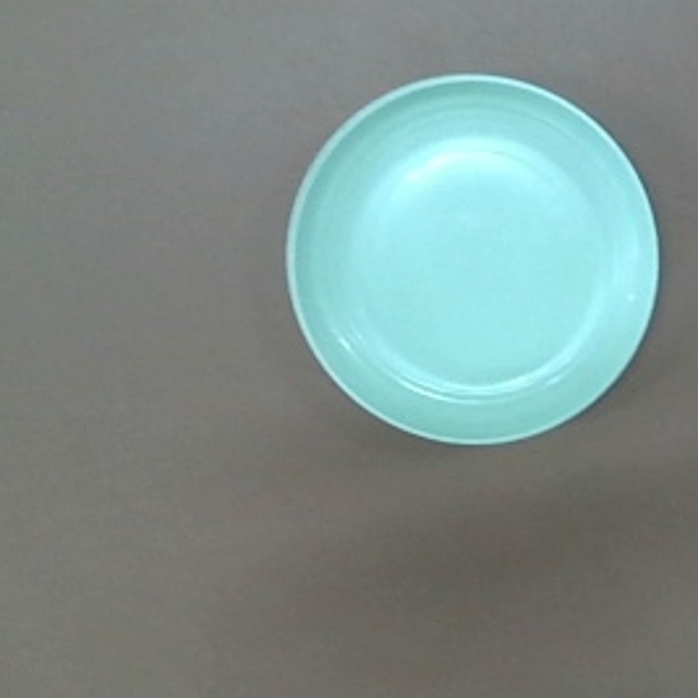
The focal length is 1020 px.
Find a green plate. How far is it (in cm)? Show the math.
Location: (471, 231)
Edges: (288, 260), (657, 260)
Span in the image = 657 − 288 = 369 px
Physical span ≈ 19.7 cm
Distance = focal length × physical span ÷ span in the image = 1020 × 19.7 ÷ 369 = 54.5 cm
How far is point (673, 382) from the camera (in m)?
0.577
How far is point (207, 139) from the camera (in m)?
0.552
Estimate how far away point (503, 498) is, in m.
0.591
